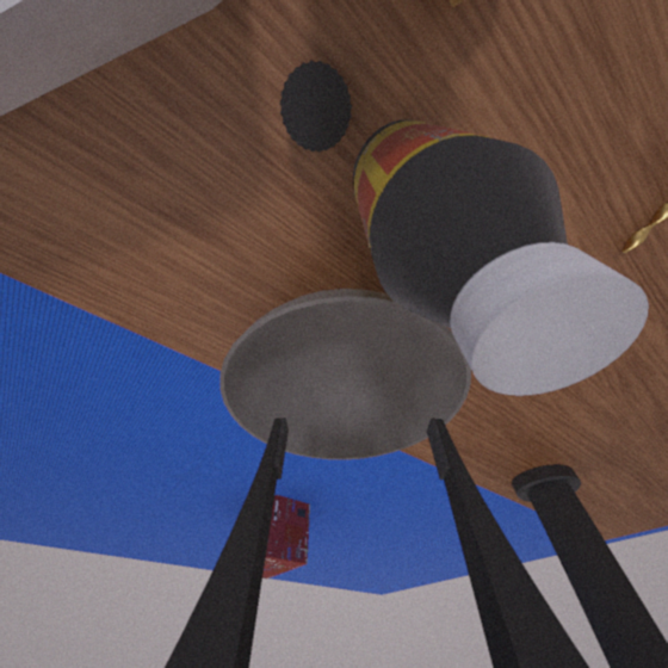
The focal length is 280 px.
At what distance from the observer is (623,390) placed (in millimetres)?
312

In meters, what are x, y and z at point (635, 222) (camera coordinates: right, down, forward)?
(0.208, -0.077, 0.196)

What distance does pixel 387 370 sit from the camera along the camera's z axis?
0.903ft

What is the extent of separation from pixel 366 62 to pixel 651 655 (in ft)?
1.807

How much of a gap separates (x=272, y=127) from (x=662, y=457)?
0.639 meters

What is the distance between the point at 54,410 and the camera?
141.9 cm

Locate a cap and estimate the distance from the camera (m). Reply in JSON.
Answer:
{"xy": [315, 106], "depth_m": 0.139}

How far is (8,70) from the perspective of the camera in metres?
0.114

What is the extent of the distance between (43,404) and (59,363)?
37.8cm

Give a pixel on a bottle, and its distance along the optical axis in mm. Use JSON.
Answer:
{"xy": [472, 222], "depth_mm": 65}

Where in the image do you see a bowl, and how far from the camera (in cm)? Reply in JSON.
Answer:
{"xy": [344, 375], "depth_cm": 28.4}

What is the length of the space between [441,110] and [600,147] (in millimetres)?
100

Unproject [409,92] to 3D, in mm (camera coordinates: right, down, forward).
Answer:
(40, -128, 151)

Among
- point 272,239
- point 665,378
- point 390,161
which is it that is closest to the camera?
point 390,161

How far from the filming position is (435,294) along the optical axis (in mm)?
73

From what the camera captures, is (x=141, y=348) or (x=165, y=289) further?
(x=141, y=348)

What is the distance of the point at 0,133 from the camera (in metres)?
0.159

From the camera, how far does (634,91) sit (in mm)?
152

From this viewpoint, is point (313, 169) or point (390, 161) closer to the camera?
point (390, 161)

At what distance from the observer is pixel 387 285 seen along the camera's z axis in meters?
0.096
